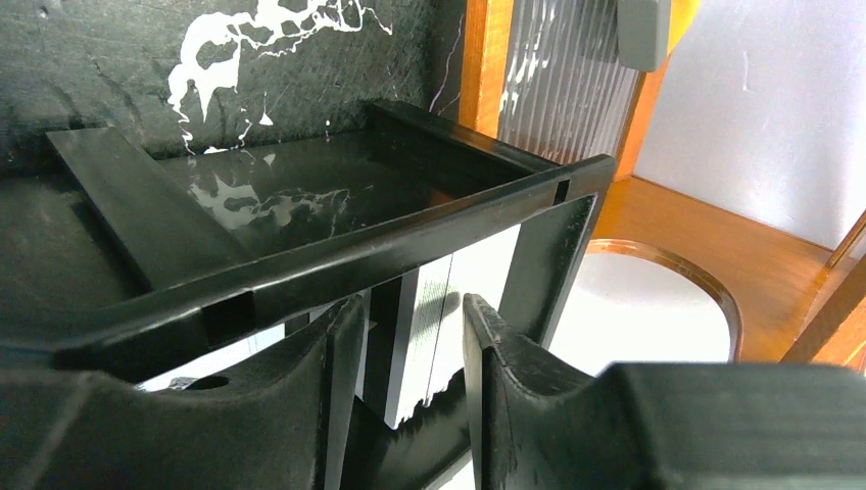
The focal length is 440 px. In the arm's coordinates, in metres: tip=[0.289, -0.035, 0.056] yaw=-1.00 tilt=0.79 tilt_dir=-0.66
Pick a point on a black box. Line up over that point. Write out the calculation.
Black box: at (429, 230)
Where the gripper would land: (410, 301)
Error right in the image ≈ -0.018 m (measured in the arm's xy plane; from this camera angle, the point appears right of the landing spot)
Error up in the image ≈ 0.050 m
Image right, in the arm's axes = (cos(yaw), sin(yaw)) = (cos(-1.00), sin(-1.00)) = (0.540, -0.841)
Image up, in the arm's axes = (-sin(yaw), cos(yaw)) = (0.841, 0.540)
Move = error right × image right + error up × image up = -0.018 × (0.540, -0.841) + 0.050 × (0.841, 0.540) = (0.032, 0.042) m
Target = tip + move = (0.289, -0.035) + (0.032, 0.042) = (0.321, 0.007) m
Distance to move = √(0.032² + 0.042²) = 0.053 m
Lined up already (within 0.02 m)? 0.053 ≥ 0.02, so no
